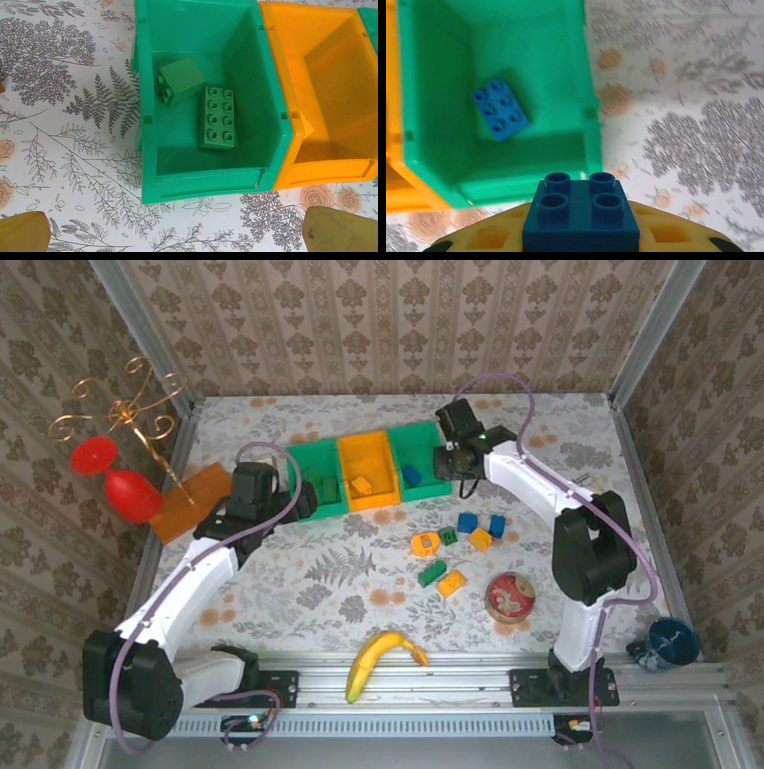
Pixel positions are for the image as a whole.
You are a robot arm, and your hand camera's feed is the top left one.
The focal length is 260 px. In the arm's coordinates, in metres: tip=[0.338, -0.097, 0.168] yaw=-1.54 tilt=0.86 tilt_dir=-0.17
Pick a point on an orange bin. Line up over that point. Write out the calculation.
Orange bin: pixel (289, 82)
Going straight down, the gripper lands at: (137, 227)
Offset right in the picture ≈ 0.120 m
Offset up in the picture ≈ 0.115 m
Picture right, in the arm's axes = (cos(yaw), sin(yaw)) = (cos(-1.54), sin(-1.54)) = (0.031, -1.000)
Picture up, in the arm's axes = (-sin(yaw), cos(yaw)) = (1.000, 0.031)
Move = offset right × picture right + offset up × picture up = 0.120 × (0.031, -1.000) + 0.115 × (1.000, 0.031) = (0.119, -0.116) m
New position = tip + move = (0.338, -0.097) + (0.119, -0.116) = (0.457, -0.213) m
Length of the move = √(0.119² + (-0.116)²) = 0.166 m
Lined up before the move (within 0.02 m)? 0.166 ≥ 0.02, so no
